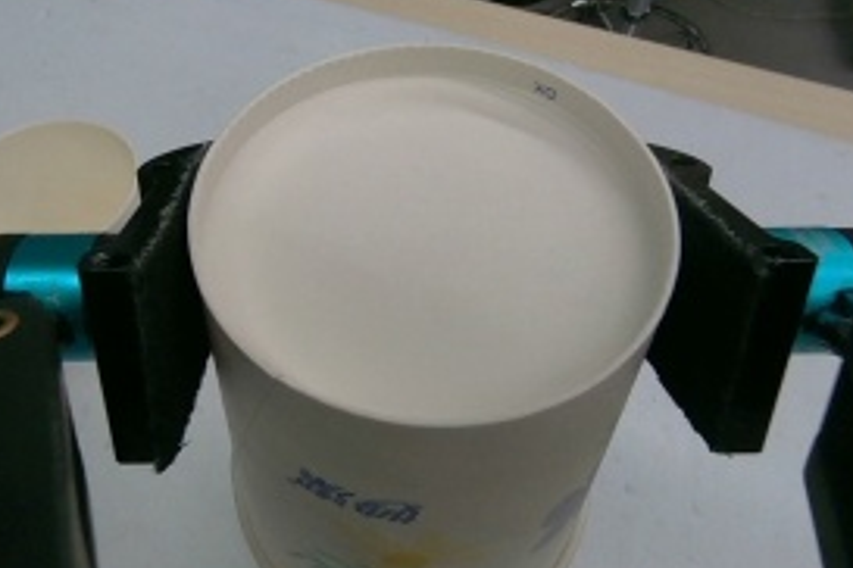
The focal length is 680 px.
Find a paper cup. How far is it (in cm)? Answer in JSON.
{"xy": [432, 232], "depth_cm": 8.7}
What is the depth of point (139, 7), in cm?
46.6
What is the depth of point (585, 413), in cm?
7.4
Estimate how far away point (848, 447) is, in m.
0.069
